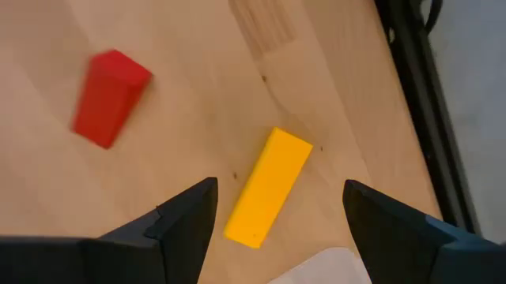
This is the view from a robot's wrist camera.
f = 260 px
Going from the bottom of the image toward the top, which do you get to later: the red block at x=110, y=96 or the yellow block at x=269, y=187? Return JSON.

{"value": "the red block"}

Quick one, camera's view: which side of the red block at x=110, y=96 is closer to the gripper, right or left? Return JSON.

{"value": "right"}

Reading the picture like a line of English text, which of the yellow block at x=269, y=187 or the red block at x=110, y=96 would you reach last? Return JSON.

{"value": "the yellow block"}

